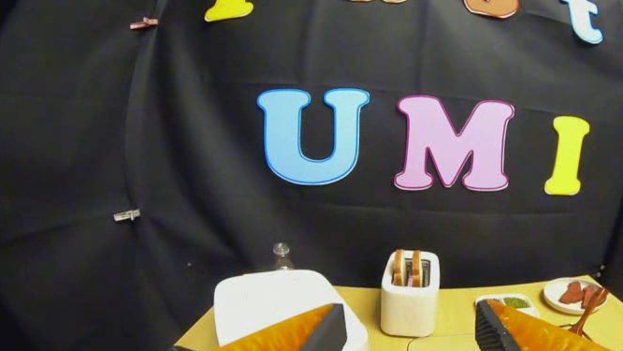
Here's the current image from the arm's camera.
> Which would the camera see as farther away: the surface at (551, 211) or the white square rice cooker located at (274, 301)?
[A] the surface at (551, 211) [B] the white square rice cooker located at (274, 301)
[A] the surface at (551, 211)
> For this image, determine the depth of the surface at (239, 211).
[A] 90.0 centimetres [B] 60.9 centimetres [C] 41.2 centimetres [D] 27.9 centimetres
[A] 90.0 centimetres
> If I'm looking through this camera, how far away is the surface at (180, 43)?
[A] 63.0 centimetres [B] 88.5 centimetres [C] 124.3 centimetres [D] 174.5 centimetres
[B] 88.5 centimetres
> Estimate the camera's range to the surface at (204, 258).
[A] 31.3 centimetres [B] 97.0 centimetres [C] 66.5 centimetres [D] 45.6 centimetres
[B] 97.0 centimetres
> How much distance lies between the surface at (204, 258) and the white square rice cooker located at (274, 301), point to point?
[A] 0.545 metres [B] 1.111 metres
[A] 0.545 metres
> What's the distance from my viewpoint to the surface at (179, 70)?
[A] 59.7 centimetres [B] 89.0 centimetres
[B] 89.0 centimetres
